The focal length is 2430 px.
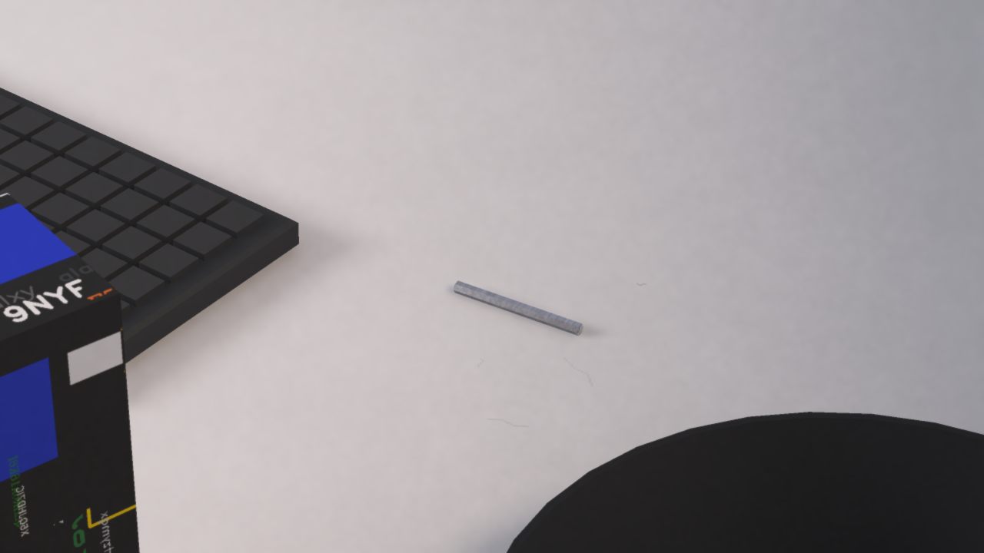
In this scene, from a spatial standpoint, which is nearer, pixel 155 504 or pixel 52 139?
pixel 155 504

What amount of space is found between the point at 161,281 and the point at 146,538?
0.416ft

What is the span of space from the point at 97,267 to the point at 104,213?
0.036 meters

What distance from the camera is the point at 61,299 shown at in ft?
2.130

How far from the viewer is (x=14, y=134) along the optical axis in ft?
3.277

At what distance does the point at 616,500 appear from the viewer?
0.788 m

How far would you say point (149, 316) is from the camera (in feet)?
2.954

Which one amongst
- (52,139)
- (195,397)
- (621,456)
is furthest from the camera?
(52,139)

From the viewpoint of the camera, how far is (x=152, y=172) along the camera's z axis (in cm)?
97.8

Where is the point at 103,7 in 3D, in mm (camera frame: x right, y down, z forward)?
(-178, -124, 1117)

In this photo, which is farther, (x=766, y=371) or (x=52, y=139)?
(x=52, y=139)

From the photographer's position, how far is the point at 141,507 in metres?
0.834

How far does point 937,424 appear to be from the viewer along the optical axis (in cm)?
81.1

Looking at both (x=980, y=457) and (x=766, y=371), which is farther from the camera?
(x=766, y=371)

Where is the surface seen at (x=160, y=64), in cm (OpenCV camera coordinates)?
(-14.7, -9.4, 107.7)

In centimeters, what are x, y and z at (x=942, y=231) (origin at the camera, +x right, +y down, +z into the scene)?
(18.2, -1.8, 98.5)

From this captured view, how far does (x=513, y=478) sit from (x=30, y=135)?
0.907 feet

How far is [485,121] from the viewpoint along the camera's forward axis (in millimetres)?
1045

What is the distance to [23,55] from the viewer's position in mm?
1079

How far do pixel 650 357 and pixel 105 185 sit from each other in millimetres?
229

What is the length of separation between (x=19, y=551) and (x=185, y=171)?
0.327 metres

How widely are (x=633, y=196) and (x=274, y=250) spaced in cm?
15.3

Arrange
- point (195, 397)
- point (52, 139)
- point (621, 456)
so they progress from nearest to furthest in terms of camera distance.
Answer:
point (621, 456) → point (195, 397) → point (52, 139)
